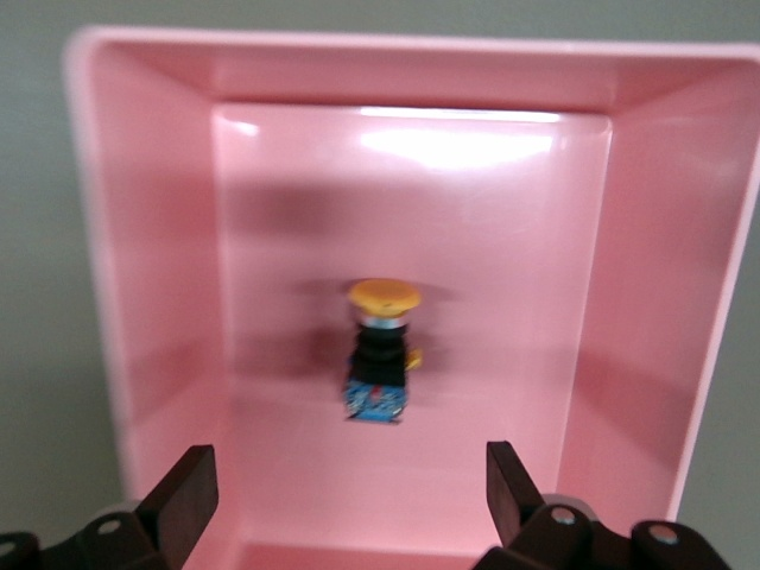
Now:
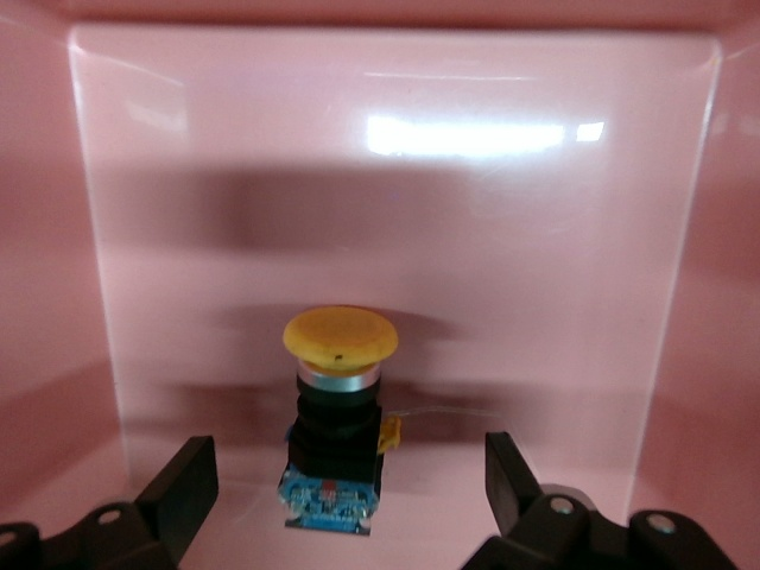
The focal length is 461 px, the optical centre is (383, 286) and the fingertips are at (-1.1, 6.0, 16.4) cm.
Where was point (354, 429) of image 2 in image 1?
[394, 353]
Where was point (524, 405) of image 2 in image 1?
[498, 346]
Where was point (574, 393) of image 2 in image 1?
[530, 338]
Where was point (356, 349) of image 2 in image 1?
[397, 301]
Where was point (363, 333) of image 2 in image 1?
[401, 291]
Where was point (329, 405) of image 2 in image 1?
[378, 337]
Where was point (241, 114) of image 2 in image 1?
[319, 156]
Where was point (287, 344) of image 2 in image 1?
[353, 299]
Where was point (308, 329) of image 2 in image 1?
[366, 289]
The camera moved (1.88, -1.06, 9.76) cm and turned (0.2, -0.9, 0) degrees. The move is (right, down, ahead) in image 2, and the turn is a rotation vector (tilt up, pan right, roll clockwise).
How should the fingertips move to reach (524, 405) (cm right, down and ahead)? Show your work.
In image 1: (498, 346)
Lens distortion: small
Corrected for the turn = (498, 346) rotated by (-0.2, 0.9, 0) degrees = (506, 348)
Shift in y = 348 − 405 = -57 px
Pixels from centre = 348 − 286 = 62 px
Depth = (focal length × move down − pixels from centre × move ahead) / shift = (461 × (-1.06) − 62 × 9.76) / (-57) = (-488.66 − 605.12) / (-57) = -1093.78 / (-57) = 19.2 cm
Right of the camera = (x − centre x) × depth / focal length = (524 − 383) × 19.2 / 461 = 5.9 cm
Down from the camera = (y − centre y) × depth / focal length = (405 − 286) × 19.2 / 461 = 5.0 cm
Offset = (right, down, depth) − fingertips = (5.9, 5.0, 19.2) − (-1.1, 6.0, 16.4) = (7.0, -1.0, 2.8) cm
Between the fingers? no
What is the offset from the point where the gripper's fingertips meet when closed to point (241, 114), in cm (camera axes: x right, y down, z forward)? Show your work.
In image 1: (319, 156)
Lens distortion: small
Corrected for the turn = (319, 156) rotated by (-0.2, 0.9, 0) degrees = (326, 158)
Shift in x = 326 − 241 = 85 px
Pixels from centre = 326 − 383 = -57 px
Depth = (focal length × move right − pixels from centre × move ahead) / shift = (461 × 1.88 − (-57) × 9.76) / 85 = (866.68 − (-556.32)) / 85 = 1423 / 85 = 16.7 cm
Right of the camera = (x − centre x) × depth / focal length = (241 − 383) × 16.7 / 461 = -5.1 cm
Down from the camera = (y − centre y) × depth / focal length = (114 − 286) × 16.7 / 461 = -6.2 cm
Offset = (right, down, depth) − fingertips = (-5.1, -6.2, 16.7) − (-1.1, 6.0, 16.4) = (-4.0, -12.2, 0.3) cm
Between the fingers? no
